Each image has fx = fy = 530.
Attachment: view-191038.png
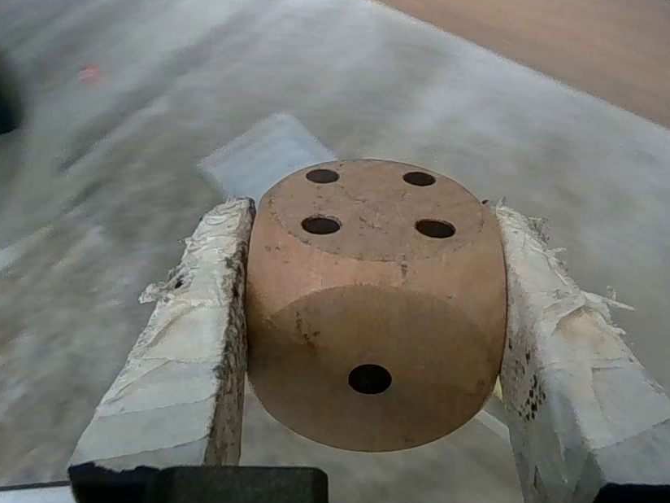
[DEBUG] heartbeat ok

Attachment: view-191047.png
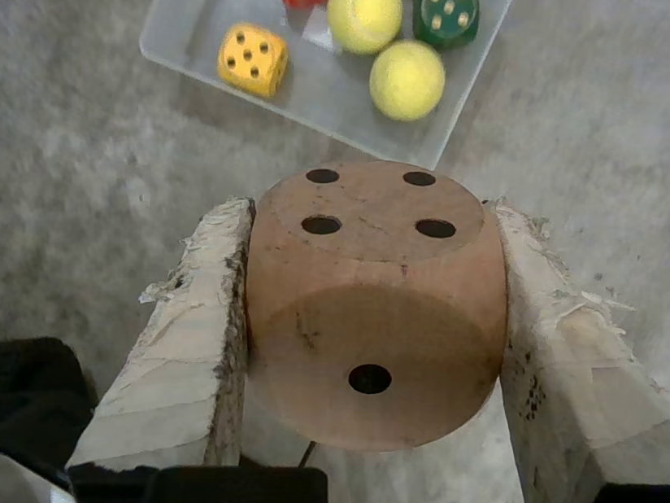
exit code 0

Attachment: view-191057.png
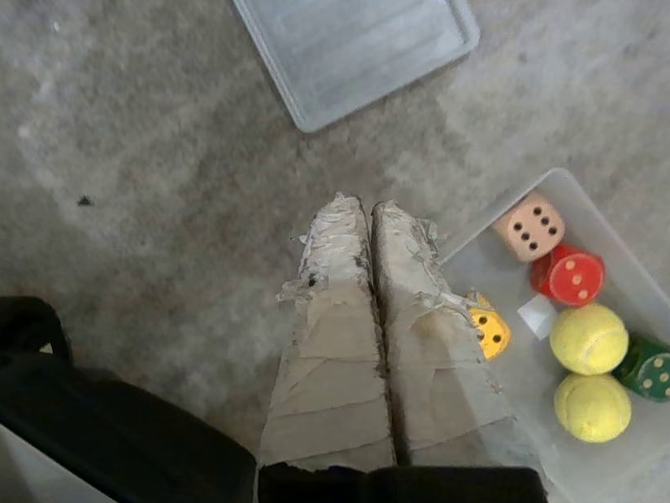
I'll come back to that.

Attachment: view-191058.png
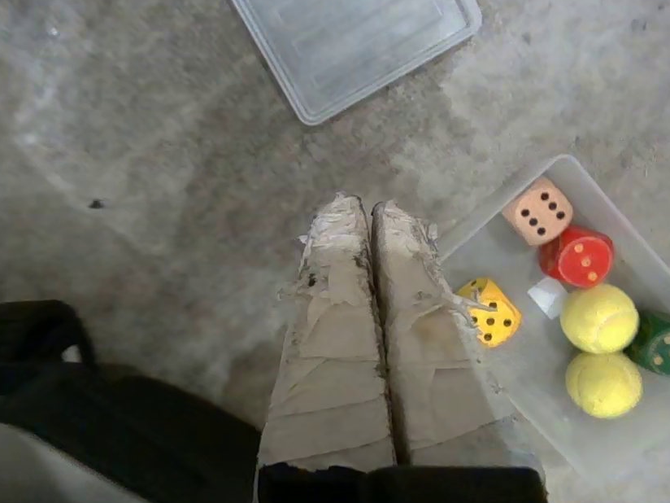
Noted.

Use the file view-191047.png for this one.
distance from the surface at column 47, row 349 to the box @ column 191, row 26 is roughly 33.4 cm
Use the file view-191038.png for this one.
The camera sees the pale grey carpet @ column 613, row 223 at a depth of 76.4 cm.
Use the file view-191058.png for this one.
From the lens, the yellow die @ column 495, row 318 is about 47.4 cm away.
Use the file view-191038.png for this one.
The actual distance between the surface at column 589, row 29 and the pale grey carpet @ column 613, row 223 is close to 43.4 cm.
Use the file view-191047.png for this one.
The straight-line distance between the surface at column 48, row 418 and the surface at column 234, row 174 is 26.7 cm.
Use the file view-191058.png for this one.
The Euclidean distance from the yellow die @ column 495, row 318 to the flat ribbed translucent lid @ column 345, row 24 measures 29.5 cm.
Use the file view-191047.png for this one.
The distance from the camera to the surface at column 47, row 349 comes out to 49.1 cm.
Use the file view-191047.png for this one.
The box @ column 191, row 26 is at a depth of 48.5 cm.
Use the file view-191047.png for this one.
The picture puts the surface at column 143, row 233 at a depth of 51.9 cm.
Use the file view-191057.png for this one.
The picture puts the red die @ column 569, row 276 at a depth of 45.7 cm.
